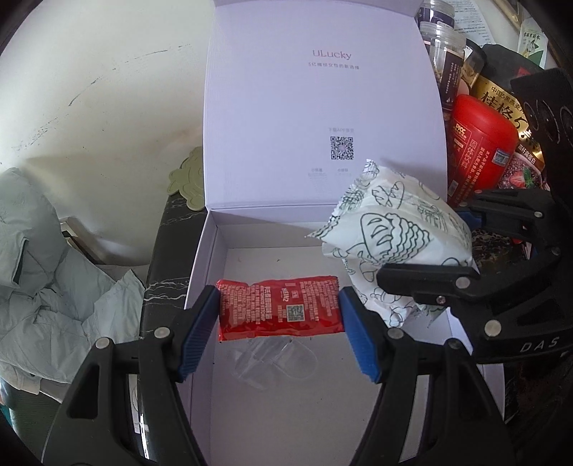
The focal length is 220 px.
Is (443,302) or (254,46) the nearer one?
(443,302)

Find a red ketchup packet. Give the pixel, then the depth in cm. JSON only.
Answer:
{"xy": [279, 308], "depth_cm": 10.9}

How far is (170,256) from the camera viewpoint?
22.0 centimetres

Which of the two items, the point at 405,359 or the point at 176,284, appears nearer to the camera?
the point at 405,359

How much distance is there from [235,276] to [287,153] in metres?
0.117

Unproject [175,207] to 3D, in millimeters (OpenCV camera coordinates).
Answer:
(-139, -30, 268)

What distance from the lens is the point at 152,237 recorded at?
0.532 meters

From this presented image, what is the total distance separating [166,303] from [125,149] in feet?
1.090

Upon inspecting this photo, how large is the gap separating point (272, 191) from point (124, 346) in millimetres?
146

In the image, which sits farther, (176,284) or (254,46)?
(176,284)

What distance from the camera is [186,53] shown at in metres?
0.230

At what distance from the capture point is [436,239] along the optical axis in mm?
82

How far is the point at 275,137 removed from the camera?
162mm

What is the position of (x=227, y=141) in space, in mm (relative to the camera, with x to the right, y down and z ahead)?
(-42, -71, 164)

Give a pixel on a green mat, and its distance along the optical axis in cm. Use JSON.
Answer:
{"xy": [186, 179], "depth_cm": 30.1}

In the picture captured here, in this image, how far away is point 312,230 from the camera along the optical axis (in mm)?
197

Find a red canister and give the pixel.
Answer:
(479, 151)

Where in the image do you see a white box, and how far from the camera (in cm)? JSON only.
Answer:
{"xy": [222, 401], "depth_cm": 12.6}

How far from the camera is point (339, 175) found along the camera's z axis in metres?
0.167

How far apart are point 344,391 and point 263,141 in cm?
20.5

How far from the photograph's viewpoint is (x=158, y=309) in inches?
7.12
